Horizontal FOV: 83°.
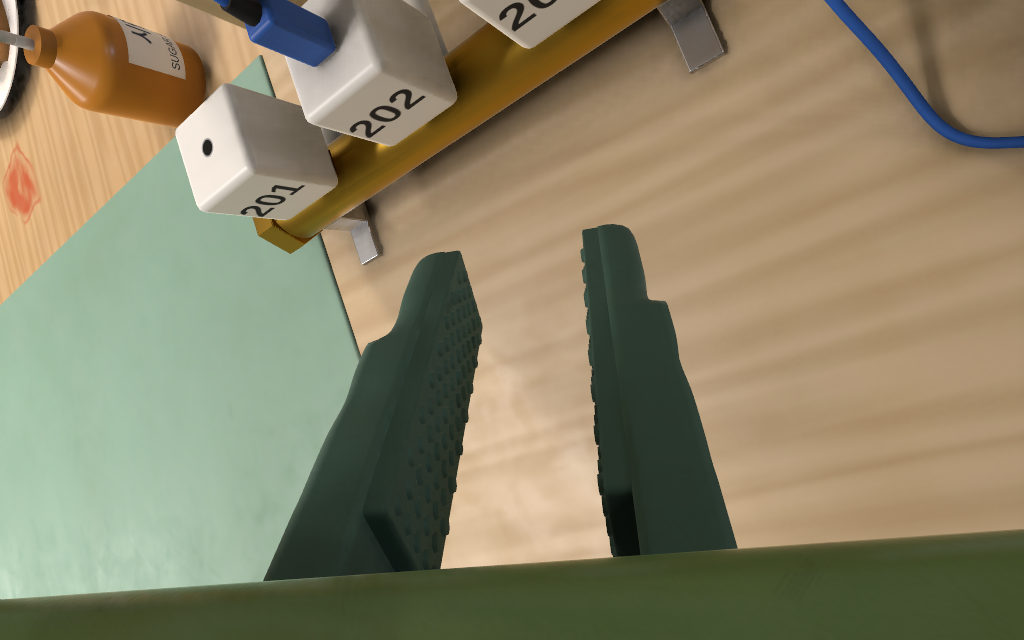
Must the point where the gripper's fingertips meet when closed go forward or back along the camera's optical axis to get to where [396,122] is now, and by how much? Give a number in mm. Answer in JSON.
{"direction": "forward", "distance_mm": 93}

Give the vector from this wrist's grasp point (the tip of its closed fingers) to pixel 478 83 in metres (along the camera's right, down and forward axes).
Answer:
(-0.019, -0.086, 0.108)

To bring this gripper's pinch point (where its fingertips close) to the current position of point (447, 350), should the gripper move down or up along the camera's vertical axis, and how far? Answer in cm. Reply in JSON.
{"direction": "down", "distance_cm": 2.3}

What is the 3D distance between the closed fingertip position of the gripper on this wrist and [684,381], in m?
0.07

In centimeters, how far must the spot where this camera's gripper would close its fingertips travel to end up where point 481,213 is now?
18.1

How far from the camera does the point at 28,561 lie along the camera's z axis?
0.63 m

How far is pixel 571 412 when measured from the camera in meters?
0.30

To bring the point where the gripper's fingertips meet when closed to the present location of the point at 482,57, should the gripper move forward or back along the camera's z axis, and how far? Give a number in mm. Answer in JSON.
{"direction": "forward", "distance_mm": 103}

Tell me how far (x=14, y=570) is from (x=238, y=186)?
0.69 meters

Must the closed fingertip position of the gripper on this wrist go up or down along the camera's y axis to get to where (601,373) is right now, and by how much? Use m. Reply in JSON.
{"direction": "down", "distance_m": 0.025}

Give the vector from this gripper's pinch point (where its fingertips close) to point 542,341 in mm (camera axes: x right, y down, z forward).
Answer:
(11, 28, 162)

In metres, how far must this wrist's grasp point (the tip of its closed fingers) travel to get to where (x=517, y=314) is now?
0.17

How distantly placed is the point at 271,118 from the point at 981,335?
0.30 meters

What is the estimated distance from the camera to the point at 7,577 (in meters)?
0.66

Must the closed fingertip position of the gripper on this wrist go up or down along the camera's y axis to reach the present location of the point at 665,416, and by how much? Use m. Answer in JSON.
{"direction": "down", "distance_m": 0.029}

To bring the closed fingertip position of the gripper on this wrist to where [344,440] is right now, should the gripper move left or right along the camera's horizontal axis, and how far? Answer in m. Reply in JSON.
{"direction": "left", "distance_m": 0.029}

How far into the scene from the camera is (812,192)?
9.47 inches

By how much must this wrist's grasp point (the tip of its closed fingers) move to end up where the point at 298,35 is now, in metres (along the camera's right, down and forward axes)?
(-0.076, -0.077, 0.047)

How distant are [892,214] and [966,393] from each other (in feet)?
0.24

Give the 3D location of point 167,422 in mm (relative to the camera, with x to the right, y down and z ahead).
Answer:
(-288, 86, 484)
